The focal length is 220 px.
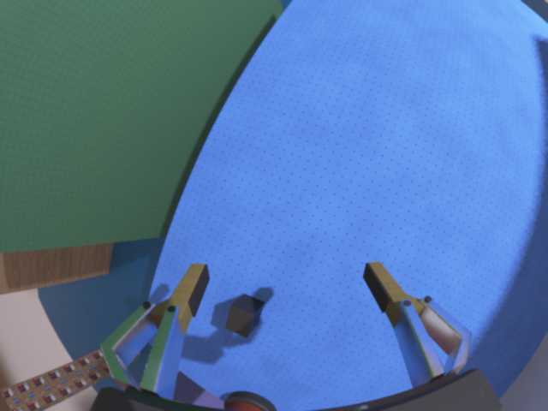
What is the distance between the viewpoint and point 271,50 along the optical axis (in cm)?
27.2

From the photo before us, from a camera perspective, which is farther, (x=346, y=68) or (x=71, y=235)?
(x=71, y=235)

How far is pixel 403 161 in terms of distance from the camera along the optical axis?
0.223 m

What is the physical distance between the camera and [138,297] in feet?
4.977

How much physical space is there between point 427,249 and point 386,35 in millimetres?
299

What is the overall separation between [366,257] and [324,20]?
0.344 meters

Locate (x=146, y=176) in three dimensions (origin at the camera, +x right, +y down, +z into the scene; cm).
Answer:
(-40.2, -9.1, 61.7)

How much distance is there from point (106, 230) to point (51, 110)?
395 millimetres

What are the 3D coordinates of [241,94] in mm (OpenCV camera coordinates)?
(-46, -156, 282)

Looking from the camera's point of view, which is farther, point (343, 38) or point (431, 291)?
point (343, 38)

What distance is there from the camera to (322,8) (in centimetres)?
25.2

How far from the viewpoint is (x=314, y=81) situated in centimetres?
25.4

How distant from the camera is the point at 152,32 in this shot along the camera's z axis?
1.216 feet

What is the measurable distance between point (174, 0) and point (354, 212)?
0.646 meters

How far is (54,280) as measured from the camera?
1.059 metres

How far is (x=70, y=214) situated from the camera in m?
0.402

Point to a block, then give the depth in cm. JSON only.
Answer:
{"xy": [244, 315], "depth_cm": 22.8}

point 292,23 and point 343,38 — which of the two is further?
point 292,23
